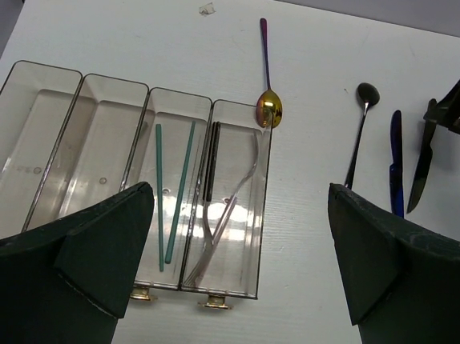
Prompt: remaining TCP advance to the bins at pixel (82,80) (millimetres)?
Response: Estimated 222 millimetres.

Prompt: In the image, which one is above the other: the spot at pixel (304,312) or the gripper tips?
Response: The gripper tips appear above the spot at pixel (304,312) in the image.

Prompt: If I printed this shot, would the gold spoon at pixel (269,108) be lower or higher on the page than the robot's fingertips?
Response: In the shot, the gold spoon at pixel (269,108) appears higher than the robot's fingertips.

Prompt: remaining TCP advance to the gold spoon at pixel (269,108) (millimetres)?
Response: Estimated 260 millimetres.

